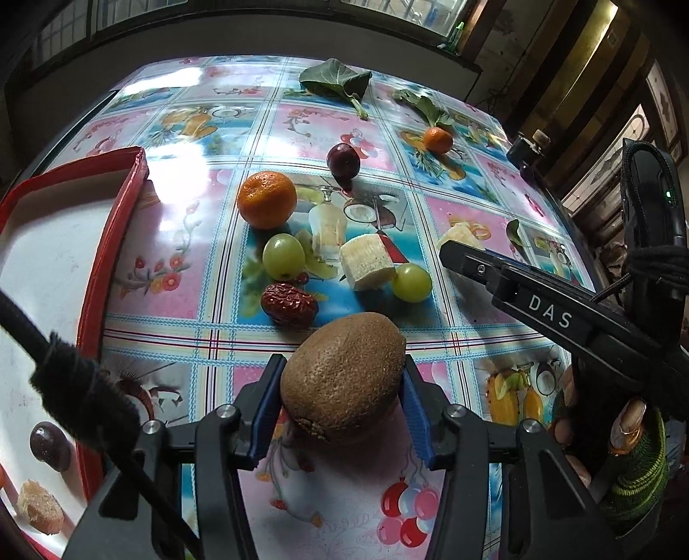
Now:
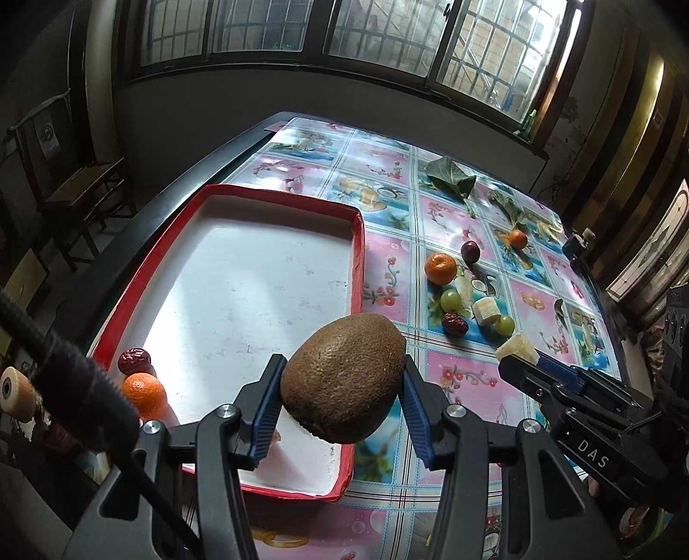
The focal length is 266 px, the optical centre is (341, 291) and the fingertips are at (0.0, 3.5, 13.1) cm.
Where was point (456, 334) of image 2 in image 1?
[291, 324]
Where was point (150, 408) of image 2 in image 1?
out of view
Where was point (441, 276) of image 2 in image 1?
[262, 212]
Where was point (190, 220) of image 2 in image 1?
[1, 239]
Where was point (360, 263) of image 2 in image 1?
[112, 229]
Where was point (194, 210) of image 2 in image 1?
[3, 226]
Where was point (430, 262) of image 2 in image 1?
[241, 193]
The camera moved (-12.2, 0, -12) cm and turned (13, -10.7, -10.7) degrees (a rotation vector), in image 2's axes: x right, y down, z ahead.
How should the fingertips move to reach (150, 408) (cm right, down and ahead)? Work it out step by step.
Same point in image 1: out of view, so can't triangulate
Depth by eye ≈ 13.1 cm
Right of the camera ≈ -12.9 cm
Down from the camera ≈ 7.8 cm
Offset = (right, down, depth) − fingertips = (-12.9, 7.8, 13.1) − (0.0, 3.5, 13.1) = (-12.9, 4.3, 0.0) cm
Would closing now pinch that exact spot? no
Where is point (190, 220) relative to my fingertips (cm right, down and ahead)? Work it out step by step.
Same point in image 1: (1, 239)
Lens distortion: too large to triangulate
Depth by eye ≈ 26.7 cm
Right of the camera ≈ -17.7 cm
Down from the camera ≈ -8.3 cm
Offset = (right, down, depth) − fingertips = (-17.7, -8.3, 26.7) − (0.0, 3.5, 13.1) = (-17.7, -11.8, 13.6) cm
Would closing now pinch that exact spot? no
